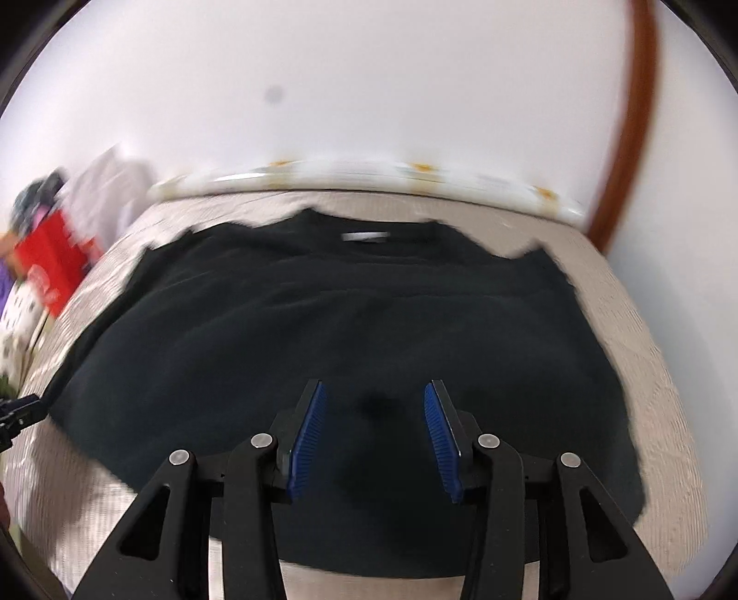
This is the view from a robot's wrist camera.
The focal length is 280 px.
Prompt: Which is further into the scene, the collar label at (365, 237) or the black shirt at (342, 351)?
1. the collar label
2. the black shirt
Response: 1

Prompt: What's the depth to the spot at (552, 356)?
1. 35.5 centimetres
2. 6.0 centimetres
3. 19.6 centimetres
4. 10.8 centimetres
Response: 3

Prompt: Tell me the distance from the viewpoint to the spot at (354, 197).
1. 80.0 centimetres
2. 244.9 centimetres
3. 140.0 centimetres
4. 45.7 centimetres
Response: 4

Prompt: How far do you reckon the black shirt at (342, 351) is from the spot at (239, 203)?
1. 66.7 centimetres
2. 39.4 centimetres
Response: 2

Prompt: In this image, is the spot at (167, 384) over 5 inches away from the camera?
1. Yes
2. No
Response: 1

